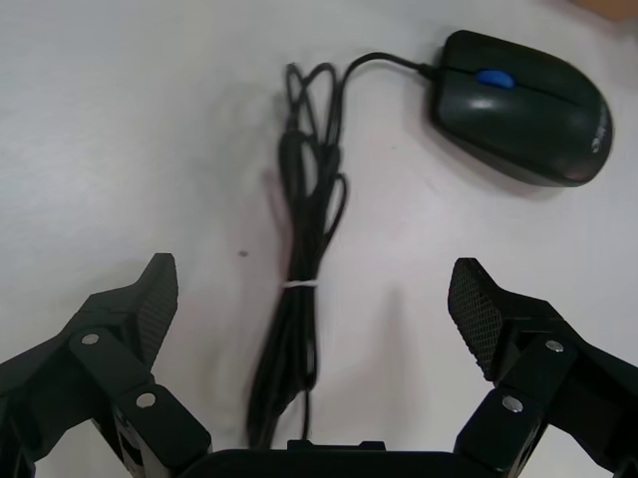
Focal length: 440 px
Looking at this photo, would you say the surface at column 307, row 459 is nearer to the camera than the surface at column 322, row 434?
[A] Yes
[B] No
Answer: A
Check whether the surface at column 366, row 123 lies at a greater depth than the surface at column 196, row 249.
[A] Yes
[B] No
Answer: A
How far is the surface at column 366, row 123 from the surface at column 322, row 434?
[A] 0.223 metres
[B] 0.145 metres
Answer: B
Which is further into the scene, the surface at column 606, row 252 or the surface at column 389, row 313?
[A] the surface at column 606, row 252
[B] the surface at column 389, row 313
Answer: A
Taking depth into account, what's the distance between the surface at column 196, row 249 and the surface at column 389, row 313?
[A] 0.058 metres
[B] 0.095 metres
Answer: B
Can you estimate how far the surface at column 436, row 135 is from the surface at column 307, row 459?
[A] 0.189 metres
[B] 0.068 metres
[C] 0.316 metres
[D] 0.113 metres
Answer: A
What distance is the surface at column 436, row 135 from the camera at?
[A] 0.226 metres
[B] 0.110 metres
Answer: A
